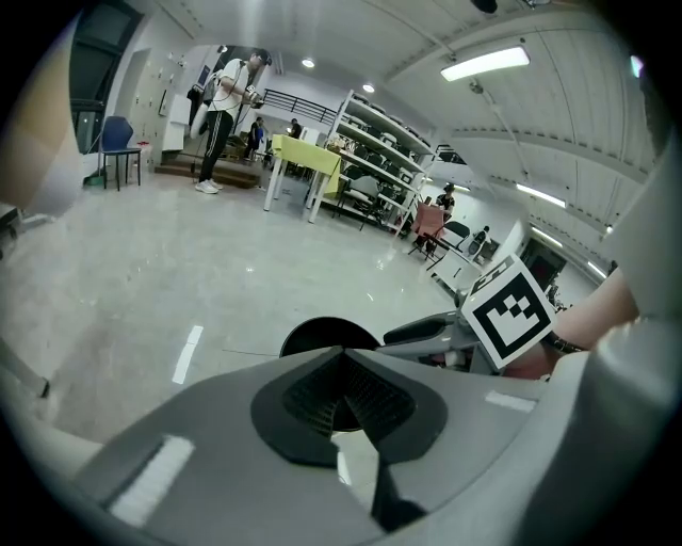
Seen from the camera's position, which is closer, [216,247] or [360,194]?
[216,247]

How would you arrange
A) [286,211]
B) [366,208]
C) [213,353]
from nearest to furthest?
[213,353], [286,211], [366,208]

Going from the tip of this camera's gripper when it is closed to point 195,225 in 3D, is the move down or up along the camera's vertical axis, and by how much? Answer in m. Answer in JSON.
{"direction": "up", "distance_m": 0.353}

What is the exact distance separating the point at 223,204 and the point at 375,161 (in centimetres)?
252.3

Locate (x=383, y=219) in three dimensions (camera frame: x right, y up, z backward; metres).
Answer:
(0.959, 1.075, -3.308)

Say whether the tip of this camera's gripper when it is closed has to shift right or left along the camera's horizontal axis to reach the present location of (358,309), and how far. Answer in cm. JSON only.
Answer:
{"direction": "right", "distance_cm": 9.7}

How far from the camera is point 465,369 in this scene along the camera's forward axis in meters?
0.122

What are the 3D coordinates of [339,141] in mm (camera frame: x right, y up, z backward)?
(8, 1300, -1380)

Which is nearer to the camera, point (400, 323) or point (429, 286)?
point (400, 323)

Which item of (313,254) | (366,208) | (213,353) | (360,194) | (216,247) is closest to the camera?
(213,353)

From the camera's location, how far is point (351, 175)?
2654 millimetres

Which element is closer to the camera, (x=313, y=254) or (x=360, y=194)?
(x=313, y=254)

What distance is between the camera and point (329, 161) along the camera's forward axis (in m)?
1.427

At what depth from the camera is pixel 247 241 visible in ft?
3.171

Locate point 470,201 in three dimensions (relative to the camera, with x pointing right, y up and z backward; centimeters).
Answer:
(469.3, 242.0, -450.9)

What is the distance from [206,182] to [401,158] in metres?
3.160

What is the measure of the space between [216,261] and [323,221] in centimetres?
155.4

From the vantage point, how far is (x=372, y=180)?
7.965ft

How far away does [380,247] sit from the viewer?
2.055 metres

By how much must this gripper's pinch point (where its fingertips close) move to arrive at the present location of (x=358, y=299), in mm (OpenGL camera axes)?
(107, -121, -797)

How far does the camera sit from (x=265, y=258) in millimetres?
891

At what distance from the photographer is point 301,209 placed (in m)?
2.201

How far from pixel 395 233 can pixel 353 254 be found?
8.527 feet

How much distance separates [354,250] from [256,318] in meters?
1.186

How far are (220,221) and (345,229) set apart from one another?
149.3 centimetres

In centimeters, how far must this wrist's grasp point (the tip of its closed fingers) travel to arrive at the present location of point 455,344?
10.3

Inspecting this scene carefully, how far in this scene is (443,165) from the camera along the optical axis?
4855mm
